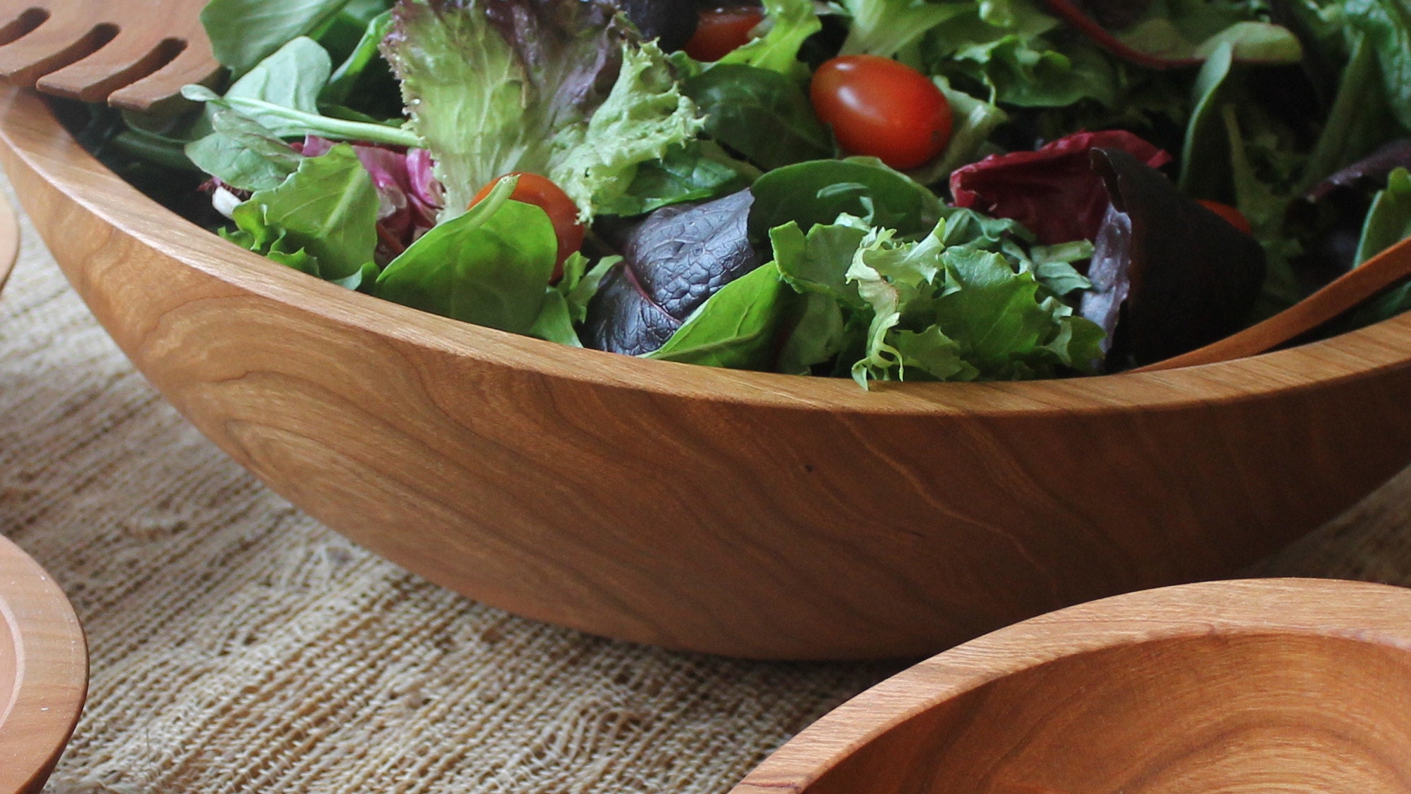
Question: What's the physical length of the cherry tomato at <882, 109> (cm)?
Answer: Best guess, 3.4 centimeters.

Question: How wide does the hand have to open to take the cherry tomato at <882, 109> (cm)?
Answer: roughly 2.3 centimeters

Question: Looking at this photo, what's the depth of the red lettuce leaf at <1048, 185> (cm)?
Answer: Its depth is about 72.6 centimeters.

